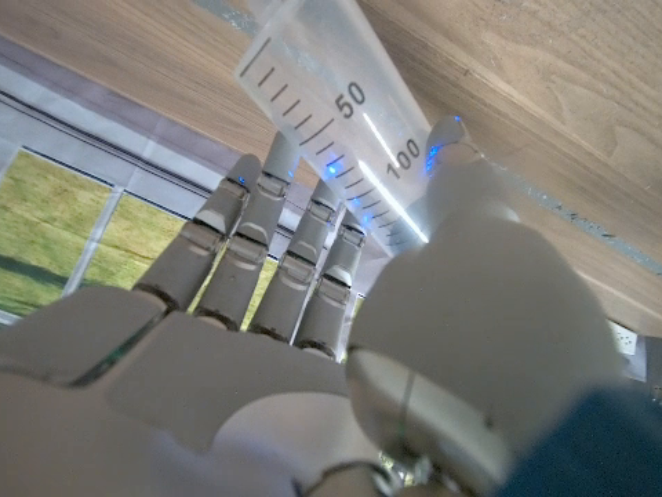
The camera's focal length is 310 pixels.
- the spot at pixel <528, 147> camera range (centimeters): 29.3
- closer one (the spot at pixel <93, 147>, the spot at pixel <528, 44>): spot at pixel <528, 44>
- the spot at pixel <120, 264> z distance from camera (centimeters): 41.0
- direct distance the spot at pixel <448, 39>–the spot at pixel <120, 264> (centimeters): 44.5
